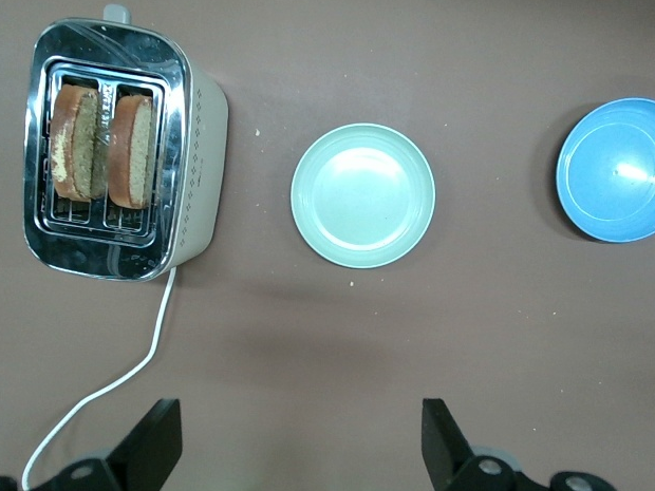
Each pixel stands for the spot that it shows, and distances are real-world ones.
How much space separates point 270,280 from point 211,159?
0.195 meters

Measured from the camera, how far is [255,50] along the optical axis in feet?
1.843

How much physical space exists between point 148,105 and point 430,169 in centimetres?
37.5

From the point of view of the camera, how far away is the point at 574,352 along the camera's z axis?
0.627 metres

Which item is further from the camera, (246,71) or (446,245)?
(446,245)

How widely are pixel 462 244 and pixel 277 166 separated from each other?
0.959 feet

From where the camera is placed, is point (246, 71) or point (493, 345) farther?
point (493, 345)

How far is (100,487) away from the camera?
0.096 m

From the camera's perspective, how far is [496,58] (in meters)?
0.568

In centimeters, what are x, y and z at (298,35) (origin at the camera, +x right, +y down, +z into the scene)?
(-4.0, -28.7, 56.0)

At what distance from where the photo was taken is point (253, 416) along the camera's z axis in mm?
634

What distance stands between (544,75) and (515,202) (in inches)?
7.07

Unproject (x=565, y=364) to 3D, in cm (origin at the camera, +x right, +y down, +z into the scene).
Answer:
(37.3, 18.7, 63.0)

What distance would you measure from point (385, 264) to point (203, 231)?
0.251m

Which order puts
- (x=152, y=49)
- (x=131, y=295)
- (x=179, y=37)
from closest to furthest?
(x=152, y=49) < (x=179, y=37) < (x=131, y=295)

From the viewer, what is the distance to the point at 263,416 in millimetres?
634

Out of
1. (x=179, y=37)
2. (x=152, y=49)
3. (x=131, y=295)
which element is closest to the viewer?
(x=152, y=49)

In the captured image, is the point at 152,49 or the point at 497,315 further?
the point at 497,315

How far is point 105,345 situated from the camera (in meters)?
0.614

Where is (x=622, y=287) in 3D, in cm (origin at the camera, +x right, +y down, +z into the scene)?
(44.9, 6.4, 61.3)

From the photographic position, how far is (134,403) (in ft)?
2.060

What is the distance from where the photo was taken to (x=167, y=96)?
39.4 centimetres

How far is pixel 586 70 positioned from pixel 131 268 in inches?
25.36
